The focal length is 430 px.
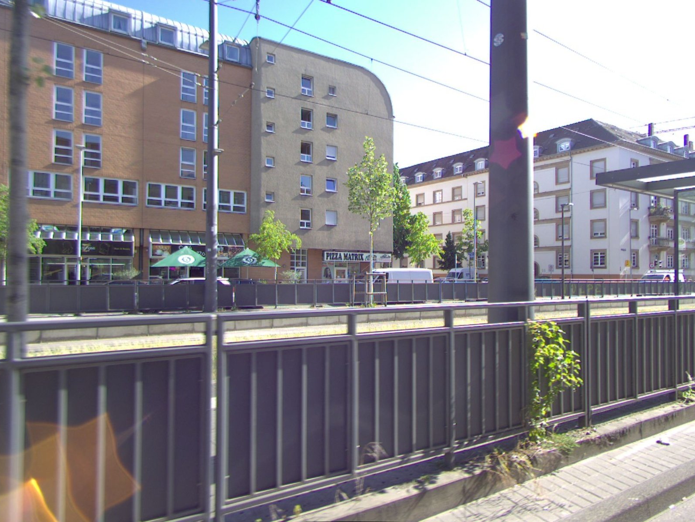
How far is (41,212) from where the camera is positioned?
2760cm

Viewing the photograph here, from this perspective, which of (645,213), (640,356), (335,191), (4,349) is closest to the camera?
(640,356)

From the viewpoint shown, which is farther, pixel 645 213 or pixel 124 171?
pixel 645 213

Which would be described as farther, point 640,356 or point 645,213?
point 645,213

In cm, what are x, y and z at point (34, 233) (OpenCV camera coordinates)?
(-1661, -137, 2283)

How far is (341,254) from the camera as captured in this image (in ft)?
124

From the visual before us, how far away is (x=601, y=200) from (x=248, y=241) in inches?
1484

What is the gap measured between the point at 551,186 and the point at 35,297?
51645 millimetres

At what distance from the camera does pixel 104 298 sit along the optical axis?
1224 centimetres

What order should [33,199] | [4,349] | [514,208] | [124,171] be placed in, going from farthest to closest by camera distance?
[124,171] → [33,199] → [4,349] → [514,208]

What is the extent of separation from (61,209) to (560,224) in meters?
48.8

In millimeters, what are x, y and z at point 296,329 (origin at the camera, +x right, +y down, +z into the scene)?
(-1264, 1609, 10467)

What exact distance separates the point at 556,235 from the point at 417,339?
4686 cm

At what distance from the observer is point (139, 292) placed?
41.7 ft

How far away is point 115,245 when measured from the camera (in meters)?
29.1

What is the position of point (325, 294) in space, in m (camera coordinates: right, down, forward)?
(-0.81, 1.18, 15.57)

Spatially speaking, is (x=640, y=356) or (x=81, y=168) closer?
(x=640, y=356)

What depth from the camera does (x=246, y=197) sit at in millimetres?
34258

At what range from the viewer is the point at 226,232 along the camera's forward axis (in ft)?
112

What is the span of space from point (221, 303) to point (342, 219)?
24.7 meters

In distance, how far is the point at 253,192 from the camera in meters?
34.0

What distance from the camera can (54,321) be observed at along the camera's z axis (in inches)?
360

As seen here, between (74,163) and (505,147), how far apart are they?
1266 inches
